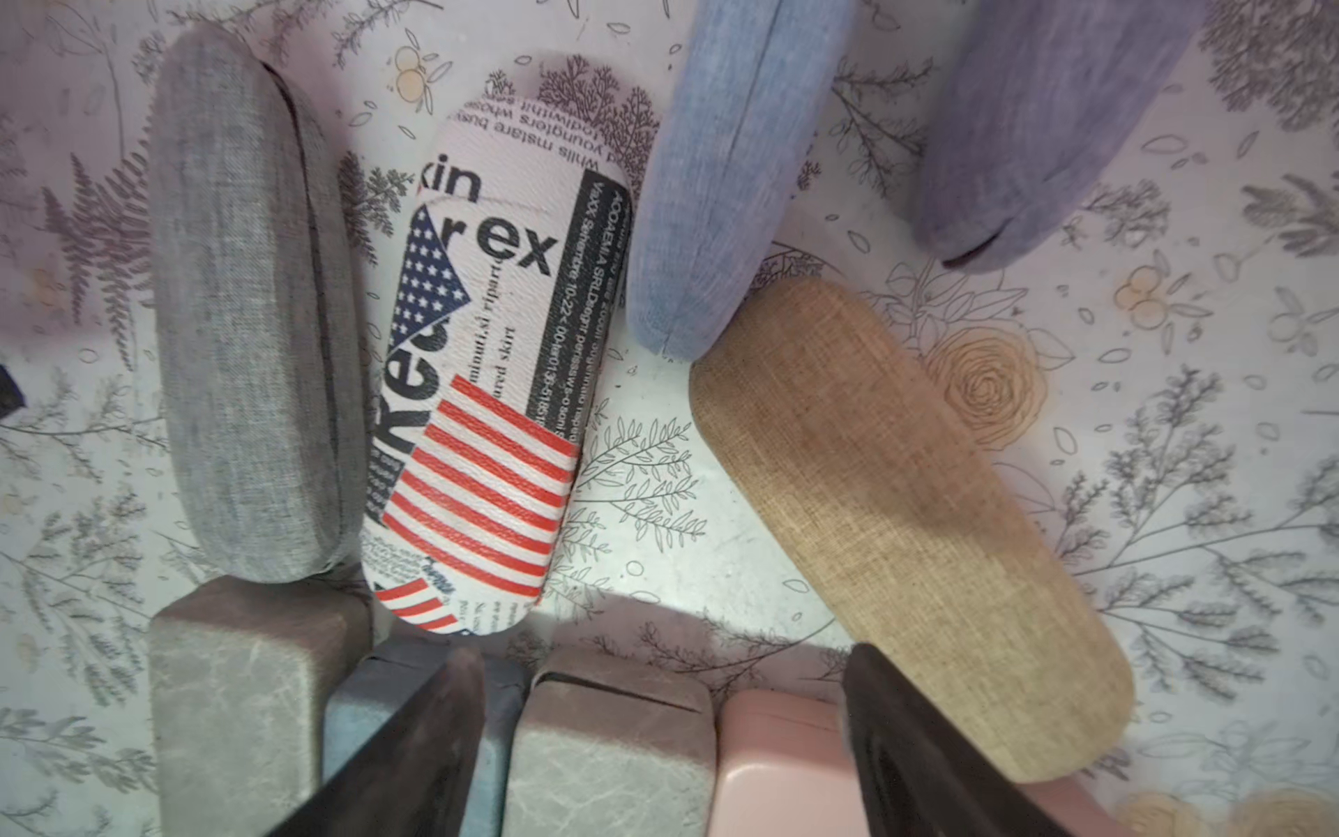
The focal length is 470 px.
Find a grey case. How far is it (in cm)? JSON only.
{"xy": [254, 311], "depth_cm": 13.9}
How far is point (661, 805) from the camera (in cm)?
15.4
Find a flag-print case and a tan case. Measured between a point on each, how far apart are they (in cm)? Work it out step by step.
Flag-print case: pixel (492, 377), depth ~ 14.0 cm
Tan case: pixel (905, 523), depth ~ 13.9 cm
Offset across the image ~ 13.0 cm
Depth offset = 14.0 - 13.9 = 0.1 cm
Total distance = sqrt(offset across the image**2 + depth offset**2) = sqrt(13.0**2 + 0.1**2) = 13.0 cm
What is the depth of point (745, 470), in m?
0.14
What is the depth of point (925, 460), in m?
0.14
